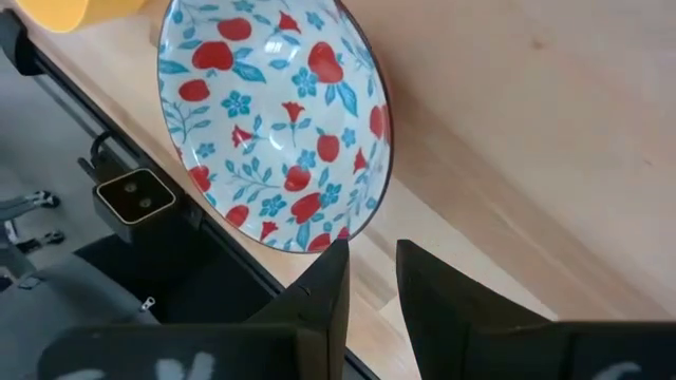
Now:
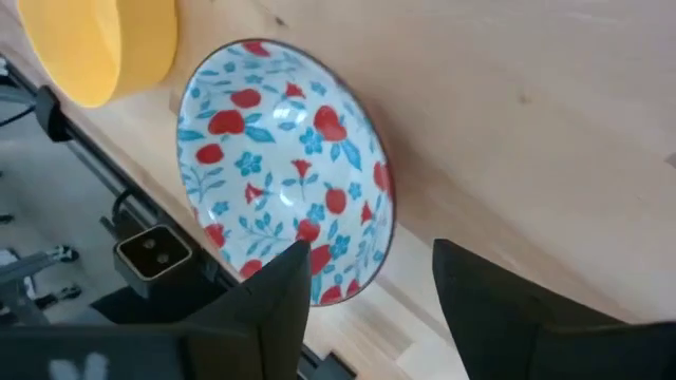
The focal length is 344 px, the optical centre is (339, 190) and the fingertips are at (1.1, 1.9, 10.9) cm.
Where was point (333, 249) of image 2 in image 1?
[323, 197]
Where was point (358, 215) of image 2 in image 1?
[351, 163]
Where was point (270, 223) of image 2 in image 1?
[259, 168]
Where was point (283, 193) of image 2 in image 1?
[273, 138]
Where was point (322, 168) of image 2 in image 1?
[315, 112]
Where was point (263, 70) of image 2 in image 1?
out of view
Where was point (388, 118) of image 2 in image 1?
[388, 59]
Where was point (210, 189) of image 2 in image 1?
[195, 129]
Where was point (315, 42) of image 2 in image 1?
out of view
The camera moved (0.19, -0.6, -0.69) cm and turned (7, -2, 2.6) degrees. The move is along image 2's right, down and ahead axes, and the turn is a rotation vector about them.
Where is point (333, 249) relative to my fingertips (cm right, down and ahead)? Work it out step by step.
Match in image 1: (323, 197)
Lens distortion: small
With the camera's turn undone = (323, 197) rotated by (-7, 2, -2.6) degrees = (336, 240)
Disparity in y = 240 - 249 = -9 px, too small to triangulate
Depth ≈ 18.6 cm
Right of the camera = (x - centre x) · depth / focal length = (333 - 339) · 18.6 / 344 = -0.3 cm
Down from the camera = (y - centre y) · depth / focal length = (249 - 190) · 18.6 / 344 = 3.2 cm
From the fingertips = (right, down, depth) - fingertips = (-0.3, 3.2, 18.6) - (1.1, 1.9, 10.9) = (-1.4, 1.3, 7.7) cm
If I closed now, would that point be between the fingertips? no
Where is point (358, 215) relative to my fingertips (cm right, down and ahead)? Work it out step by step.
Match in image 1: (351, 163)
Lens distortion: small
With the camera's turn undone = (351, 163) rotated by (-7, 2, -2.6) degrees = (363, 204)
Disparity in y = 204 - 215 = -11 px
Pixels from centre = 204 - 190 = 14 px
Depth = (focal length · move down - pixels from centre · move ahead) / disparity = (344 · (-0.6) - 14 · (-0.69)) / (-11) = (-206.4 - (-9.66)) / (-11) = -196.74 / (-11) = 17.9 cm
Right of the camera = (x - centre x) · depth / focal length = (358 - 339) · 17.9 / 344 = 1.0 cm
Down from the camera = (y - centre y) · depth / focal length = (215 - 190) · 17.9 / 344 = 1.3 cm
From the fingertips = (right, down, depth) - fingertips = (1.0, 1.3, 17.9) - (1.1, 1.9, 10.9) = (-0.1, -0.6, 7.0) cm
If I closed now, would that point be between the fingertips? no
